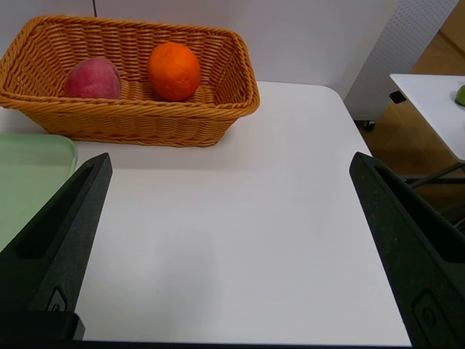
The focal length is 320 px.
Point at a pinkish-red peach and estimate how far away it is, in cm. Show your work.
Pixel: (93, 80)
Opposite edges: (66, 77), (119, 78)
Size in the image = sqrt((119 - 66)^2 + (78 - 77)^2) = 53 px
Actual size: about 6.0 cm
Depth = focal length * actual size / size in the image = 320 * 6.0 / 53 = 36.2 cm
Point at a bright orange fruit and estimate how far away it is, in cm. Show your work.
Pixel: (173, 61)
Opposite edges: (148, 75), (199, 67)
Size in the image = sqrt((199 - 148)^2 + (75 - 67)^2) = 52 px
Actual size: about 6.8 cm
Depth = focal length * actual size / size in the image = 320 * 6.8 / 52 = 41.8 cm
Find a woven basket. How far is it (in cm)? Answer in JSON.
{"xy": [58, 40], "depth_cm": 44.3}
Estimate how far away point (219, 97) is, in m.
0.461
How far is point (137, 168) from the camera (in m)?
0.388
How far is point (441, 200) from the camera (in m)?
1.472
